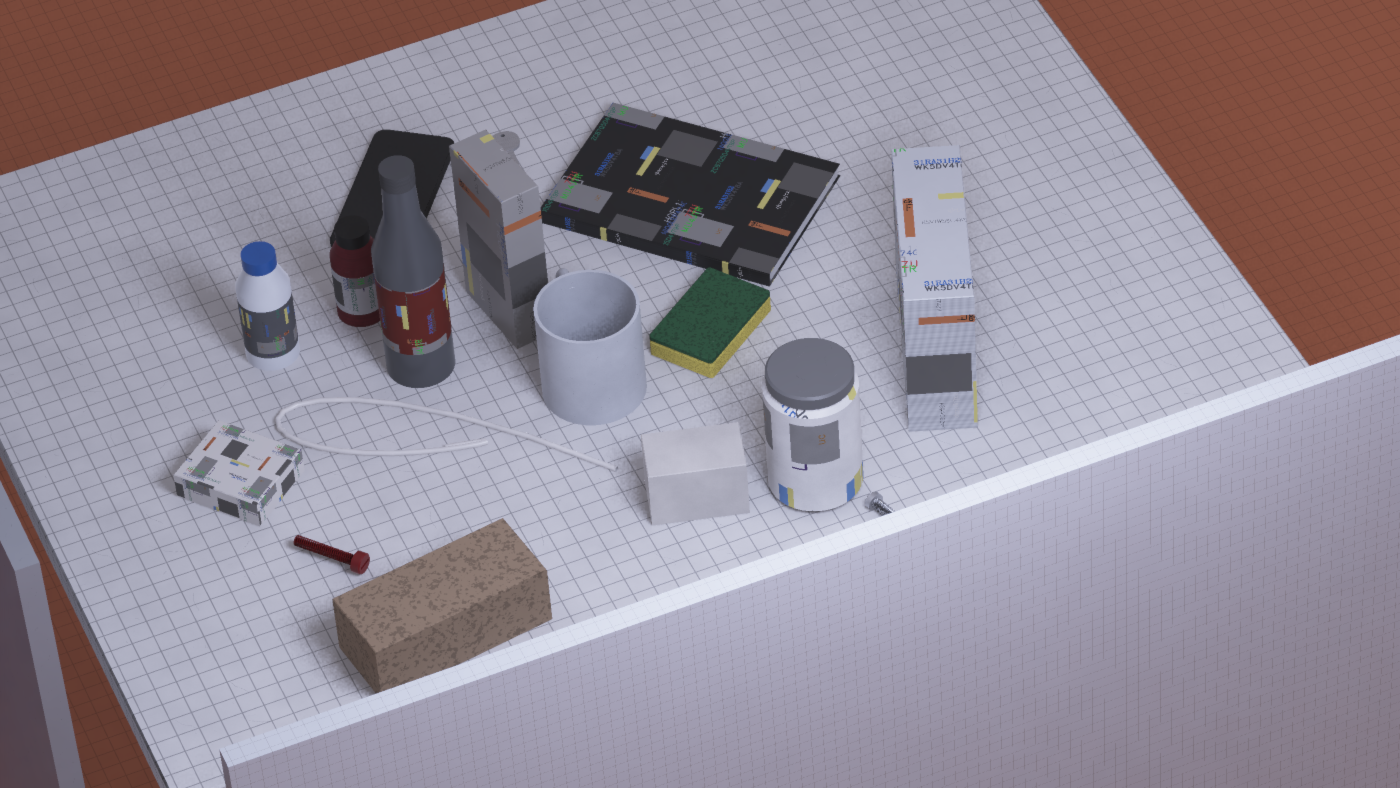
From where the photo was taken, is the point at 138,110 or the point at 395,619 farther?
the point at 138,110

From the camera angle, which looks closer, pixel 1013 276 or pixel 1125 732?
pixel 1125 732

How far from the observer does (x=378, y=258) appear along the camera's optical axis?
4.670 metres

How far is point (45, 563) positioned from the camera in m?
5.690

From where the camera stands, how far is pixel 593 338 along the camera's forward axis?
4.766 meters

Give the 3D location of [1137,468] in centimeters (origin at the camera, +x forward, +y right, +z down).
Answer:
(422.7, 33.5, 5.7)

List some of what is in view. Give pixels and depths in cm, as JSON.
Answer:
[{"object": "bolt", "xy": [345, 557], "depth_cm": 460.4}, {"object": "key", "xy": [508, 142], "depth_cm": 497.4}]

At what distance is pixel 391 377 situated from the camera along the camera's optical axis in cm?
477.0

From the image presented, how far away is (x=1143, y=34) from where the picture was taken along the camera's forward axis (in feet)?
20.274

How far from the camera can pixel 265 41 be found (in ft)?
20.516

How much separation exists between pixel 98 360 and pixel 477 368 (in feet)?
1.093

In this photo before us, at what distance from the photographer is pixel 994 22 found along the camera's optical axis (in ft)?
16.596

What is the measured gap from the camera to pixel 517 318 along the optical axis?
4.763 meters

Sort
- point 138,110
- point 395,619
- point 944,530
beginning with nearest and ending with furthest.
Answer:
point 944,530
point 395,619
point 138,110

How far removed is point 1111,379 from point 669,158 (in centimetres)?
47.6

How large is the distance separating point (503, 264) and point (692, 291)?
176 mm

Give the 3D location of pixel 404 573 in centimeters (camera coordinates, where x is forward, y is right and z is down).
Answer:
(452.2, -24.2, 14.7)

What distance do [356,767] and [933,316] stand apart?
0.759 m
